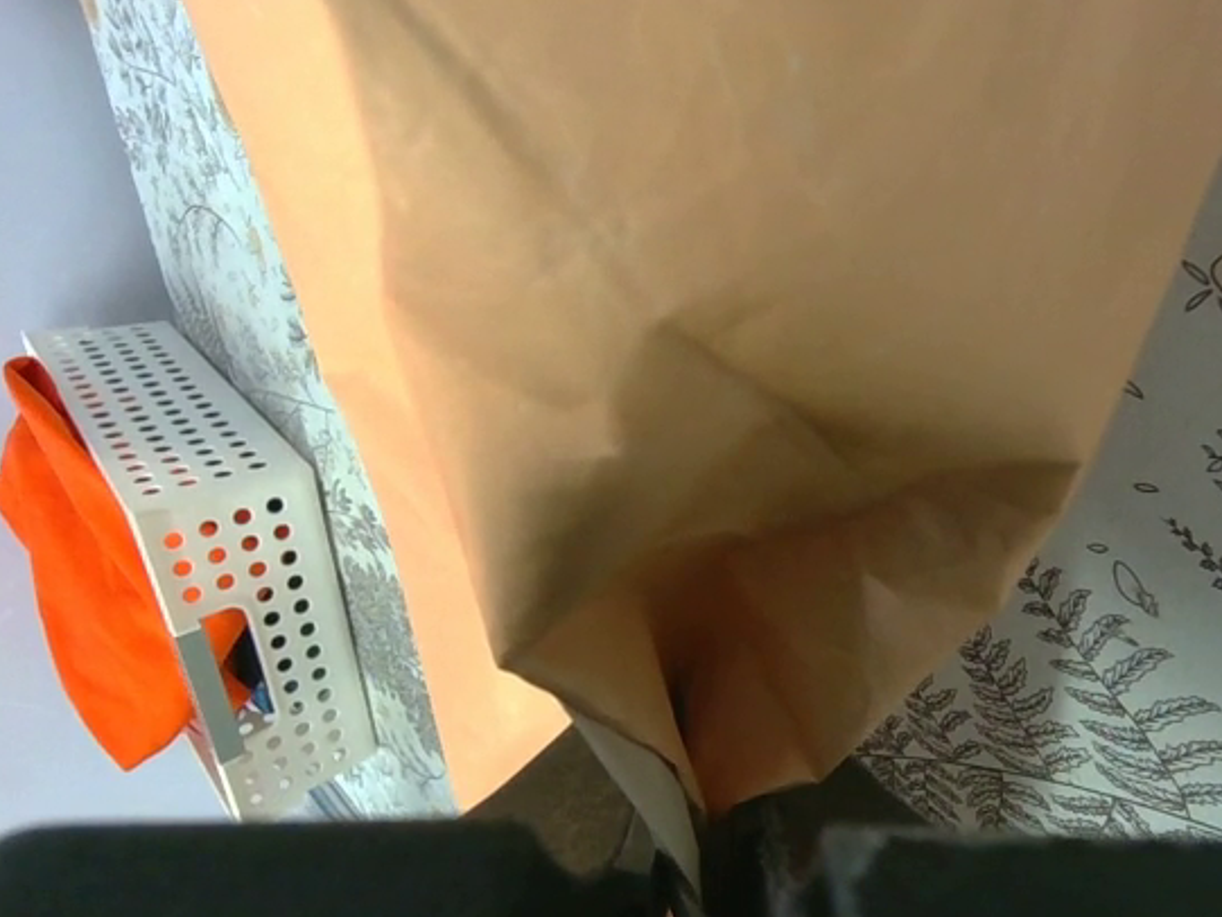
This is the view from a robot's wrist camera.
[request] How much is the width of the white basket?
[reply] About 8.1 cm, judging by the image.
